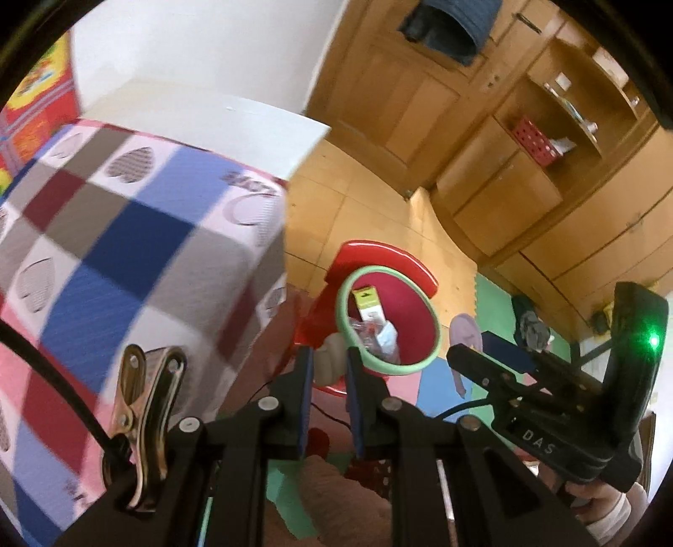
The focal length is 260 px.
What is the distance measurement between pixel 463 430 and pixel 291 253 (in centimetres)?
106.6

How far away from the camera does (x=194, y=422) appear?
0.215ft

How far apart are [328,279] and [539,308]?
174.6 centimetres

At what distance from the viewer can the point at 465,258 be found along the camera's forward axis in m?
1.456

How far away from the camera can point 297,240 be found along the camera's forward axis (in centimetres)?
113.1

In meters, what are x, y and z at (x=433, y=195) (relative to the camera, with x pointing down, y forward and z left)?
(-0.622, 1.550, -0.725)

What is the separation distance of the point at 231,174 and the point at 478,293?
153.9 cm

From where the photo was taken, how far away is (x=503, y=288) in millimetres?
1450

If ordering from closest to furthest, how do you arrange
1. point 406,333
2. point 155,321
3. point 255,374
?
point 155,321, point 406,333, point 255,374

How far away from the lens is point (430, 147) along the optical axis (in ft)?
3.878

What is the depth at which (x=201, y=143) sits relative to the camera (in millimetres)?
217

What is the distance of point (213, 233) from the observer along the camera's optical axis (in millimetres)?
182

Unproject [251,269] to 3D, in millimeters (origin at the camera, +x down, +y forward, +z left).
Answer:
(-15, 210, 62)

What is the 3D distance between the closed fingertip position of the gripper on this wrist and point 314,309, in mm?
588

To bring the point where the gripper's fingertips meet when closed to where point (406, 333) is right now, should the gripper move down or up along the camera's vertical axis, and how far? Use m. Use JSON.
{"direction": "down", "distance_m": 0.085}

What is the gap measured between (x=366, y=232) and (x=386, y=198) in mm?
338

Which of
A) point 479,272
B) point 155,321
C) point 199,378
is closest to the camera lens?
point 155,321

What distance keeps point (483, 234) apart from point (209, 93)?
4.941ft

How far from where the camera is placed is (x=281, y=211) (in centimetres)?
23.2

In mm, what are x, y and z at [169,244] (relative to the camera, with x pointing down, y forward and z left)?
(-32, 167, 117)

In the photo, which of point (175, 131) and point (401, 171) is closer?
point (175, 131)

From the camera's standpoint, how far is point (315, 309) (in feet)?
2.345

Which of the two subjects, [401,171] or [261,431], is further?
[401,171]

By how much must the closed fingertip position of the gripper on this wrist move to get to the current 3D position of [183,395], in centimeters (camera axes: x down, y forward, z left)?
(3.8, 1.4, 9.6)

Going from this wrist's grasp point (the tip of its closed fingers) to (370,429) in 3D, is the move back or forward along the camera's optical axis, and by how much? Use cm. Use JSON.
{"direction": "back", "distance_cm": 5.9}

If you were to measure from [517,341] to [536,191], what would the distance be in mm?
959

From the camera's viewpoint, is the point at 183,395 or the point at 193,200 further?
the point at 193,200
